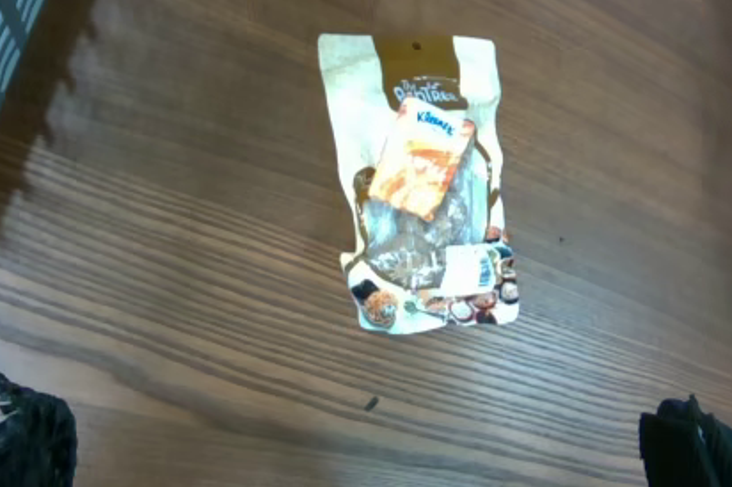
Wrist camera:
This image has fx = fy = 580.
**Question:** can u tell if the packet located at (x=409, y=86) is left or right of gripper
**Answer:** right

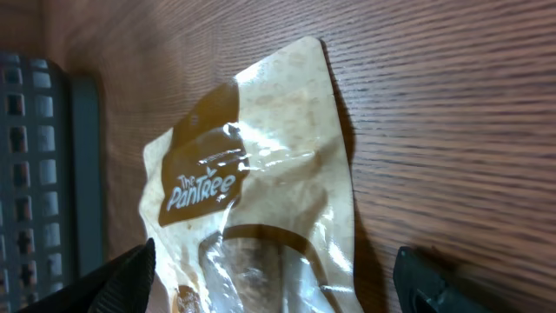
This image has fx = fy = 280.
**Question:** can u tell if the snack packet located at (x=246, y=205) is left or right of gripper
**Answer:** left

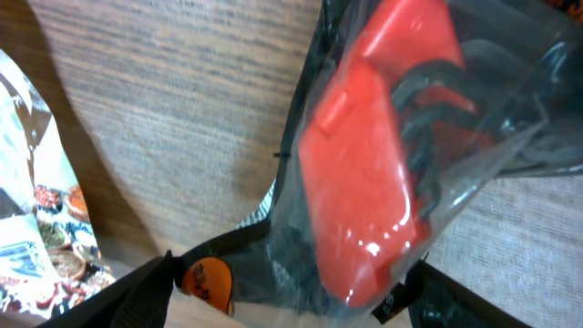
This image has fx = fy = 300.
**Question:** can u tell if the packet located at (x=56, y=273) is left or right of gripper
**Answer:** left

